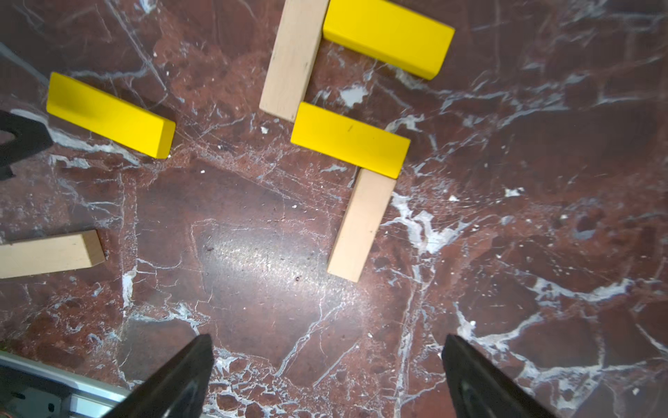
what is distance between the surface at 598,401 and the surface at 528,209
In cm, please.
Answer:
21.4 centimeters
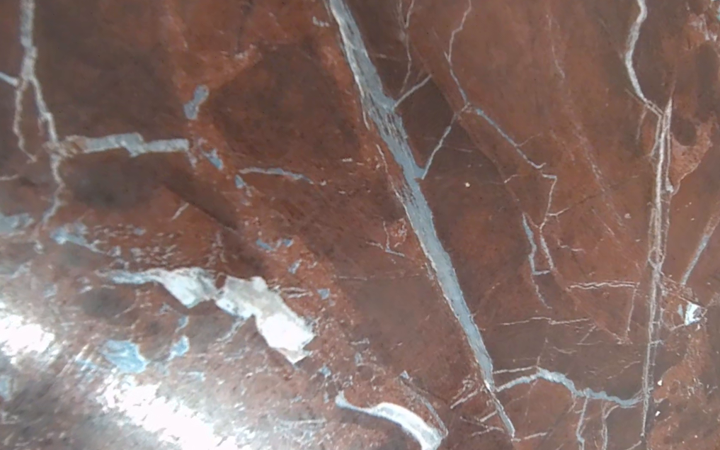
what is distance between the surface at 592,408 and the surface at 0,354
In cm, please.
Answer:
20.1 centimeters
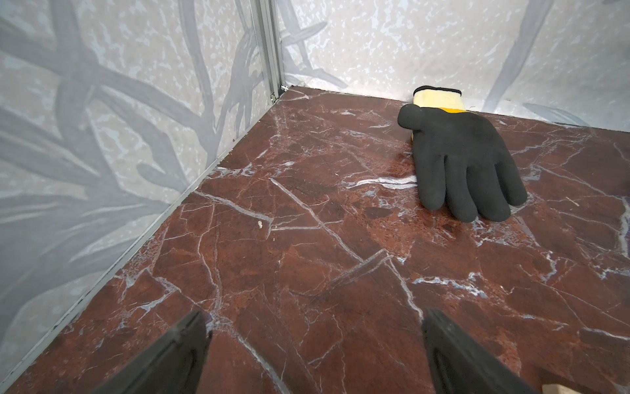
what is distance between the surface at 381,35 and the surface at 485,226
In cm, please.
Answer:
31.4 centimeters
